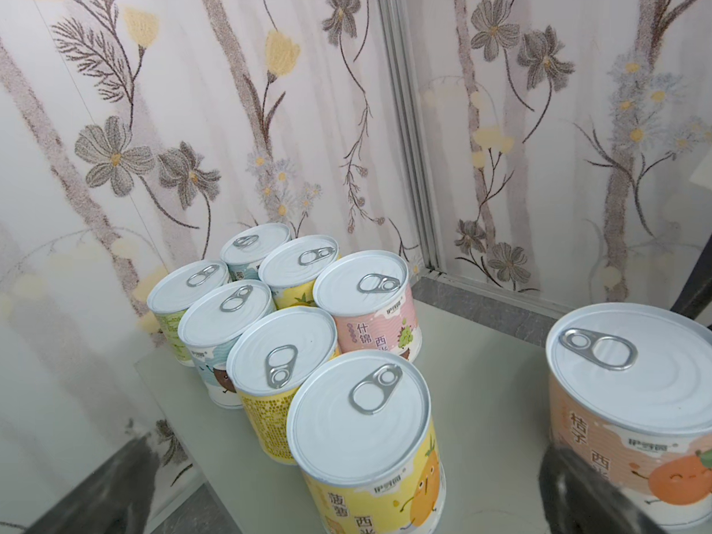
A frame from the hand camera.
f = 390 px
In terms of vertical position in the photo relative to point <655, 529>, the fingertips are further up.
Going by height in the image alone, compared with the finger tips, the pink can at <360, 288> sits higher.
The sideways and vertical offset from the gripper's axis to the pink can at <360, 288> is 2 cm right and 8 cm down.
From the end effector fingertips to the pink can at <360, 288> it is 20 cm.
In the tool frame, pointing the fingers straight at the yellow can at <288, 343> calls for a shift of 4 cm left and 9 cm down.
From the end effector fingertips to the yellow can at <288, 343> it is 17 cm.
